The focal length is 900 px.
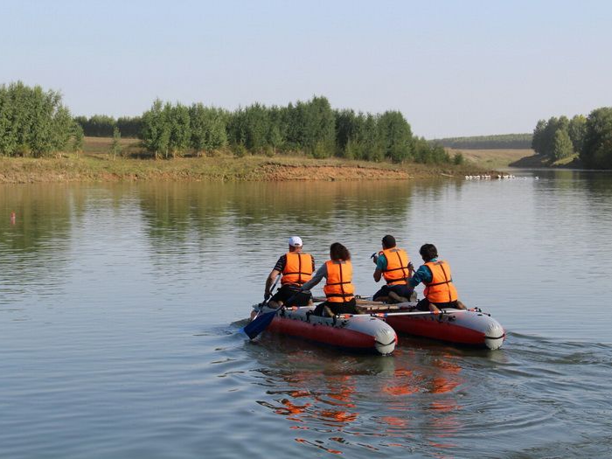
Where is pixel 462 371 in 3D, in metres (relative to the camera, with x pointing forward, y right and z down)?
(15.58, 2.72, 2.45)

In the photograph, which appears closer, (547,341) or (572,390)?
(572,390)

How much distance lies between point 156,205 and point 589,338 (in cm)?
4492

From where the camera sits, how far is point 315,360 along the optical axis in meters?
16.7

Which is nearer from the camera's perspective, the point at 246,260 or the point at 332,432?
the point at 332,432

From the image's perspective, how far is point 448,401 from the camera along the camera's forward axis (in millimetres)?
13560

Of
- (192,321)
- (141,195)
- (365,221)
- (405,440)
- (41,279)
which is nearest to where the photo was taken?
(405,440)

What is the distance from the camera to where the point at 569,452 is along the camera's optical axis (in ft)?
36.8

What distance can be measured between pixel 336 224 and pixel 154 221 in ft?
31.4

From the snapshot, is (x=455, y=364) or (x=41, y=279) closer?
(x=455, y=364)

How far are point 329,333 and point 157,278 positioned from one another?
11.4 m

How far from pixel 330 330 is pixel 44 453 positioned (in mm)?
7028

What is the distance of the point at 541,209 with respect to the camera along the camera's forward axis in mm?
59177

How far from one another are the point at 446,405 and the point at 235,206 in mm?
46605

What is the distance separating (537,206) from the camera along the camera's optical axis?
204 feet

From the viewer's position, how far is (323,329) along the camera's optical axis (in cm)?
1747

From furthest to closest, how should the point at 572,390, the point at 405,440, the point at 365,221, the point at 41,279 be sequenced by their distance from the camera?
1. the point at 365,221
2. the point at 41,279
3. the point at 572,390
4. the point at 405,440

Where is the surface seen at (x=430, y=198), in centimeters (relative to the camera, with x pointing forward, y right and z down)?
(7172, 993, -244)

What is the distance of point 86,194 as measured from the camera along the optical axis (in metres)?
71.8

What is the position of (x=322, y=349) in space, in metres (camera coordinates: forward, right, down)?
(17.46, 0.31, 2.33)

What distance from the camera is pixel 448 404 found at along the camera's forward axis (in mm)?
13411

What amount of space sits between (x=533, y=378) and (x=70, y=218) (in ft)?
124

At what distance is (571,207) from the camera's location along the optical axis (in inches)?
2372
